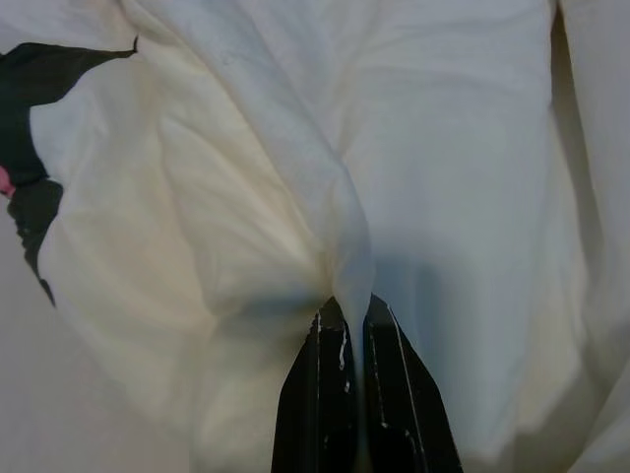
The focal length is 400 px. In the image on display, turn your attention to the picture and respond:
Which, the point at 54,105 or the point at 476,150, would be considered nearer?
the point at 476,150

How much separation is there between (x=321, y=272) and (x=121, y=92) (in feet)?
0.473

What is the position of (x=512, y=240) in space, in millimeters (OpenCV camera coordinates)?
(58, 1, 120)

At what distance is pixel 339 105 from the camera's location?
0.134 m

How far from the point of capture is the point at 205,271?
12.8 centimetres

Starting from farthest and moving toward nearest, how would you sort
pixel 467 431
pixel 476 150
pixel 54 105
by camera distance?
pixel 54 105 > pixel 476 150 > pixel 467 431

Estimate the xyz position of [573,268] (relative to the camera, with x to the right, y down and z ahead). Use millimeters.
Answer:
(82, 10, 129)

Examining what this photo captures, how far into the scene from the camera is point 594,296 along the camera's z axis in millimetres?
122

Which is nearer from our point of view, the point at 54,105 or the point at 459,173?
the point at 459,173

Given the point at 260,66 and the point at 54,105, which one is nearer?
the point at 260,66

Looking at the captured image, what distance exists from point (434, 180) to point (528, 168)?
0.034 metres

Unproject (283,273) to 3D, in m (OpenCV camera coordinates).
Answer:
(-0.009, 0.010, 0.111)

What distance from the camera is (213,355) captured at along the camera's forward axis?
0.116 metres

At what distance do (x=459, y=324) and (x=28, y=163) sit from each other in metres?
0.197

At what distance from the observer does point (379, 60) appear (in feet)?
0.466

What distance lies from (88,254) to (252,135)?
9.2cm

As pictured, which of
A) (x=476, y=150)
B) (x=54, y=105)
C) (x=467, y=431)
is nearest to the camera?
(x=467, y=431)

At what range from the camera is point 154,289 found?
0.145 m

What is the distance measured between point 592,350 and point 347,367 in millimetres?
85

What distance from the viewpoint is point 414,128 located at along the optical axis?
0.417 ft

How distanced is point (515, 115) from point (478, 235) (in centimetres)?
4.7

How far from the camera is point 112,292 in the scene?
5.93 inches

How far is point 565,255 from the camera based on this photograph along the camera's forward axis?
130 millimetres
